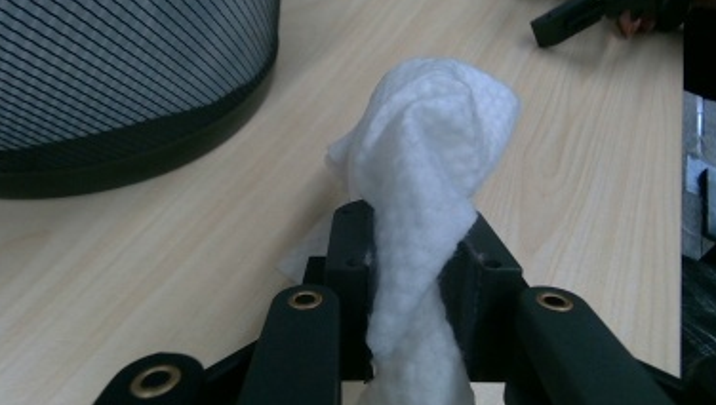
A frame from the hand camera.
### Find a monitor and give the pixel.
There isn't a monitor in this view.

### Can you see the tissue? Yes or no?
yes

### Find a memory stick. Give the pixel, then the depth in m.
I can't answer that: there isn't a memory stick in the photo.

